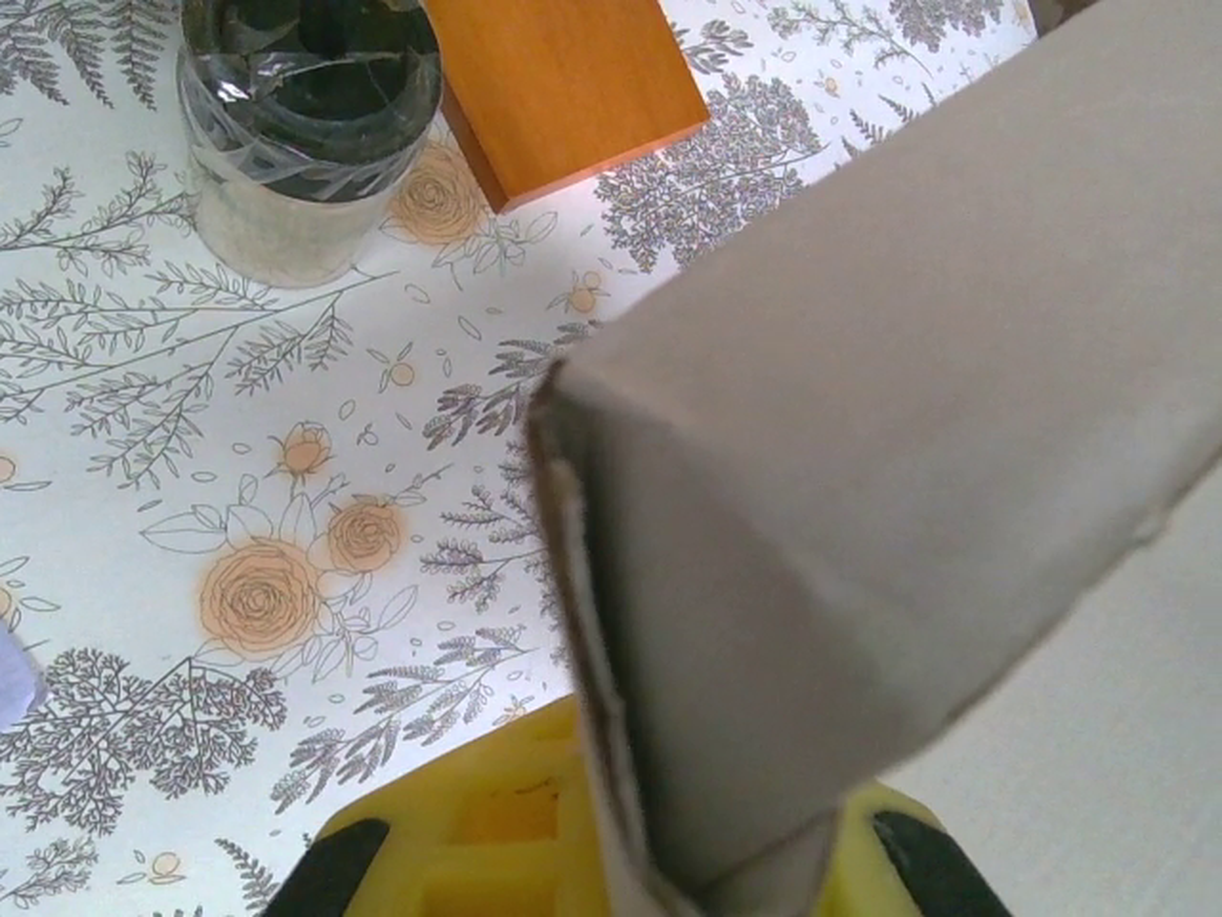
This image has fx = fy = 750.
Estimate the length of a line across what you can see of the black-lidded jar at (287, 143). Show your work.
Physical span ≈ 6.3 cm
Edges: (189, 143), (422, 143)
Apparent span = 422 - 189 = 233 px
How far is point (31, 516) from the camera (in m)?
0.236
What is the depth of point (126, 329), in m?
0.252
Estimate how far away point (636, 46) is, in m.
0.339
